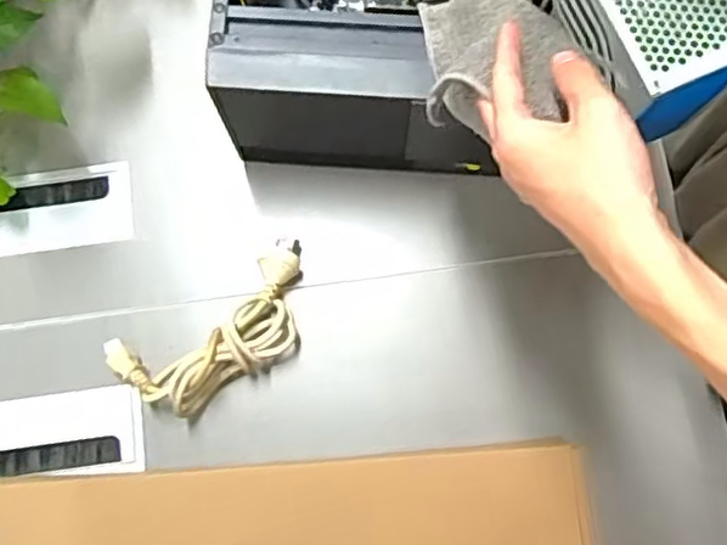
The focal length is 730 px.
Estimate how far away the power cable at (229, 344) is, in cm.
65.9
